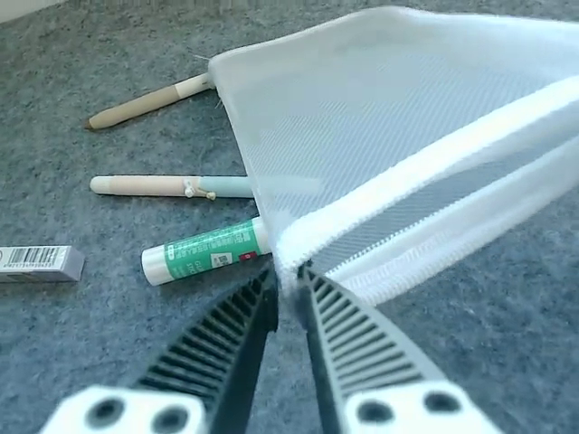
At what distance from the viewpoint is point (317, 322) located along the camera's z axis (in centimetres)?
9.8

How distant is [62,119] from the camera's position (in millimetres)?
284

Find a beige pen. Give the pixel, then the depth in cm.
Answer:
(148,102), 27.1 cm

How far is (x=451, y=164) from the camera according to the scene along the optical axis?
0.12m

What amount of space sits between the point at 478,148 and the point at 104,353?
0.18 meters

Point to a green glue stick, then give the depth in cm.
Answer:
(204,252), 20.1 cm

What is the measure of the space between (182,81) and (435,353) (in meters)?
0.23

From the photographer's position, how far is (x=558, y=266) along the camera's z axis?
202mm

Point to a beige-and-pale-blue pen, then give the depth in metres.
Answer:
[172, 184], 0.231 metres

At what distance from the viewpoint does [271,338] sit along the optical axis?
0.640ft

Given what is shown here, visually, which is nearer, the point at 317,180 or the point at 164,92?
the point at 317,180

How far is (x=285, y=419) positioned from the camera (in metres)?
0.18

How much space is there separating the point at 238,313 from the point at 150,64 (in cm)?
25.8

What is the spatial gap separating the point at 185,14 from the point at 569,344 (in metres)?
0.34

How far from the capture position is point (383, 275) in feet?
0.41

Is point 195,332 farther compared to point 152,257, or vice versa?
point 152,257

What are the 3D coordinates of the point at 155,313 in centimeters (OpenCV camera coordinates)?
(-6.7, 4.8, 20.5)

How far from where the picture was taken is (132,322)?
204 mm

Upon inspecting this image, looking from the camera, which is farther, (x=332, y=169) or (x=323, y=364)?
(x=332, y=169)

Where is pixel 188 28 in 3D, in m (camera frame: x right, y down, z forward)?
(-0.078, -0.148, 0.321)
